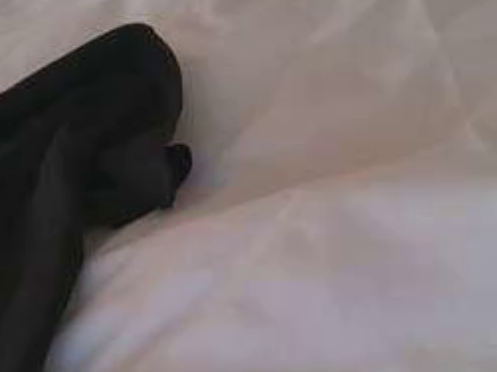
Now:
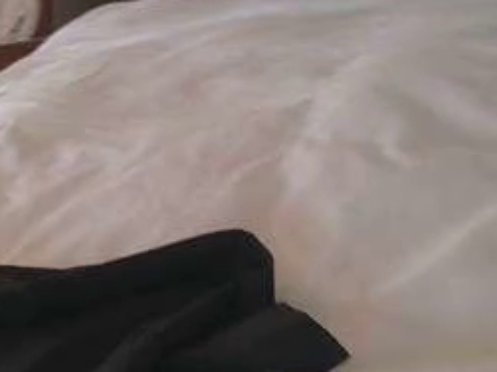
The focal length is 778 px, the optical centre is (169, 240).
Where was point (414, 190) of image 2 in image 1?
[238, 48]
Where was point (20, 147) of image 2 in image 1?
out of view
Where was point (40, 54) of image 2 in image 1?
out of view
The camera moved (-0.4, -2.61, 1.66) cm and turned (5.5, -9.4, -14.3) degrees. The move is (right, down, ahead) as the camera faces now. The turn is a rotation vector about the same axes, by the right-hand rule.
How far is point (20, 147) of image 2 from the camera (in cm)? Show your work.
Match in image 1: out of view, so can't triangulate
Depth ~ 88.0 cm
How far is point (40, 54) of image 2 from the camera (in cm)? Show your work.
Match in image 1: out of view, so can't triangulate
Depth ~ 143.1 cm
